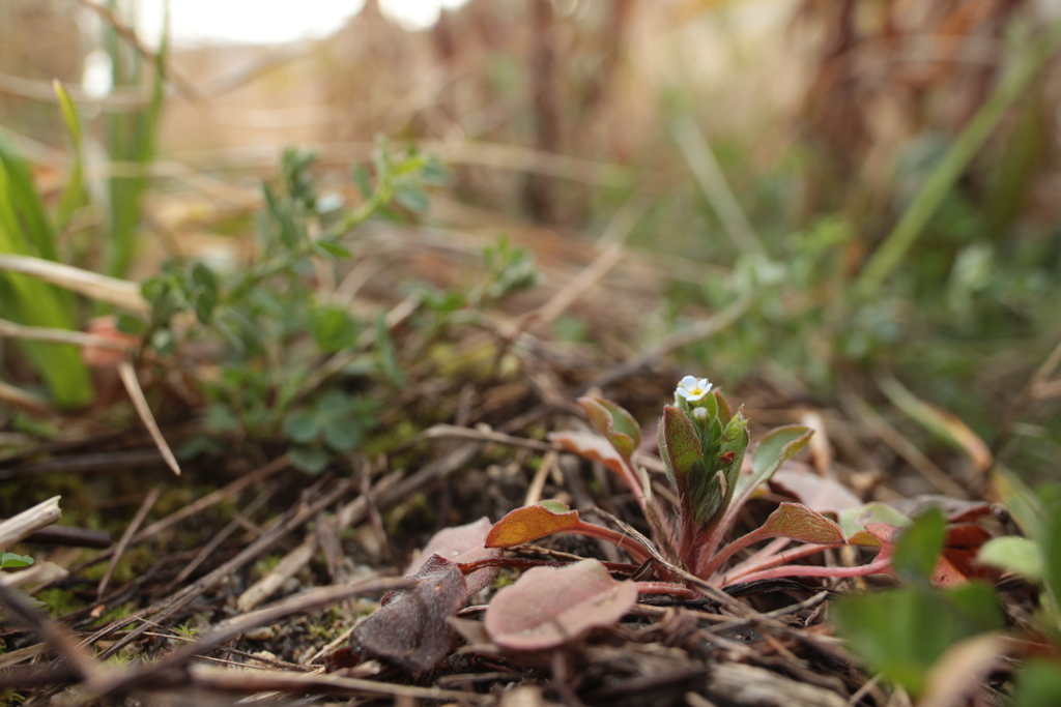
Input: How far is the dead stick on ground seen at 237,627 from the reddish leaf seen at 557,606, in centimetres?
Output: roughly 3.9 cm
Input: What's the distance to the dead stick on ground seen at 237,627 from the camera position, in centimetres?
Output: roughly 9.1 cm
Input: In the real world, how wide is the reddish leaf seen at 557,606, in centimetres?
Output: roughly 1.0 cm
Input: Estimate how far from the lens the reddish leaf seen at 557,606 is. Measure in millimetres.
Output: roughly 93 mm
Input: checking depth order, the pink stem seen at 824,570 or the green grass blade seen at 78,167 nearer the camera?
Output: the pink stem
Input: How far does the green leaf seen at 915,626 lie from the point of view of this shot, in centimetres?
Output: roughly 7.4 cm
